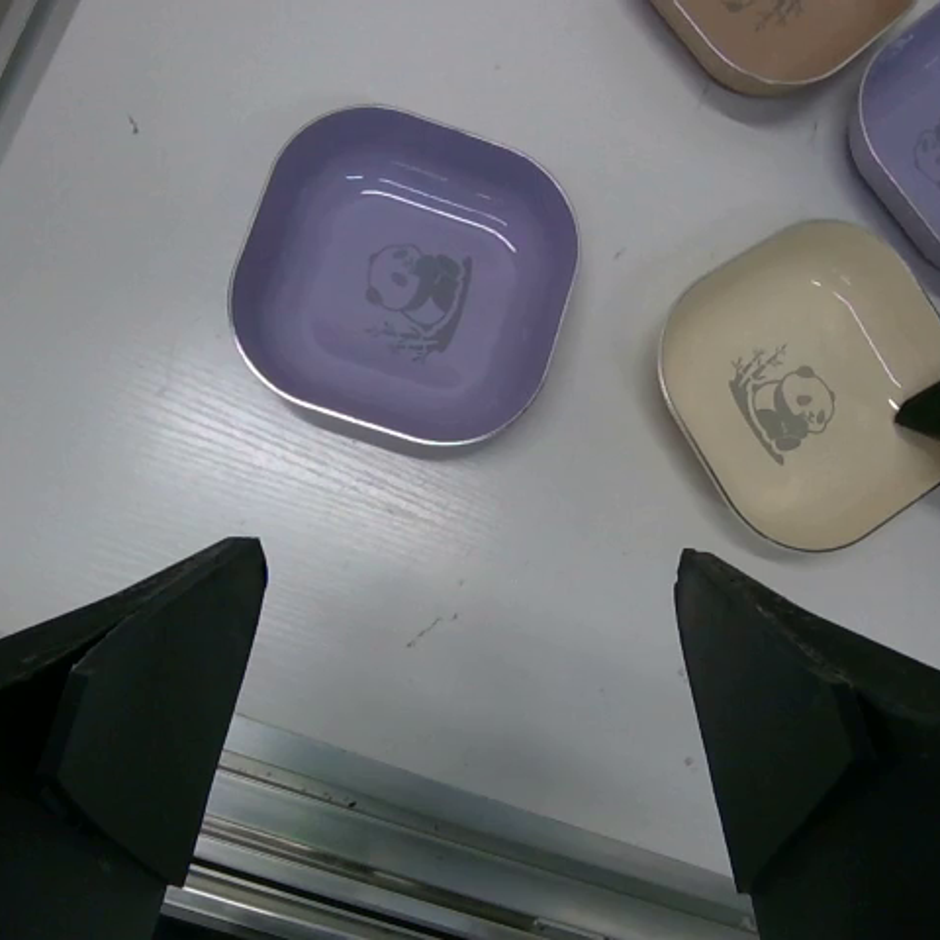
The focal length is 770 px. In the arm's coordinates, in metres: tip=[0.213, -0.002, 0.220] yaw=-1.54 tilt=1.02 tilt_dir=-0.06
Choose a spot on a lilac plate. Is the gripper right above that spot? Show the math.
Lilac plate: at (406, 269)
Spot straight below the gripper: (418, 570)
Offset right in the picture ≈ -0.009 m
Offset up in the picture ≈ 0.143 m
Picture right, in the arm's axes = (cos(yaw), sin(yaw)) = (cos(-1.54), sin(-1.54)) = (0.031, -1.000)
Picture up, in the arm's axes = (-sin(yaw), cos(yaw)) = (1.000, 0.031)
Move = offset right × picture right + offset up × picture up = -0.009 × (0.031, -1.000) + 0.143 × (1.000, 0.031) = (0.143, 0.013) m
Target = tip + move = (0.213, -0.002) + (0.143, 0.013) = (0.356, 0.011) m
Distance to move = √(0.143² + 0.013²) = 0.144 m
Lined up (within 0.02 m)? 0.144 ≥ 0.02, so no
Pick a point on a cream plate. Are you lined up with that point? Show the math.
Cream plate: at (798, 347)
Spot straight below the gripper: (418, 570)
Offset right in the picture ≈ 0.192 m
Offset up in the picture ≈ 0.115 m
Picture right, in the arm's axes = (cos(yaw), sin(yaw)) = (cos(-1.54), sin(-1.54)) = (0.031, -1.000)
Picture up, in the arm's axes = (-sin(yaw), cos(yaw)) = (1.000, 0.031)
Move = offset right × picture right + offset up × picture up = 0.192 × (0.031, -1.000) + 0.115 × (1.000, 0.031) = (0.121, -0.188) m
Target = tip + move = (0.213, -0.002) + (0.121, -0.188) = (0.334, -0.190) m
Distance to move = √(0.121² + (-0.188)²) = 0.224 m
Lined up (within 0.02 m)? 0.224 ≥ 0.02, so no
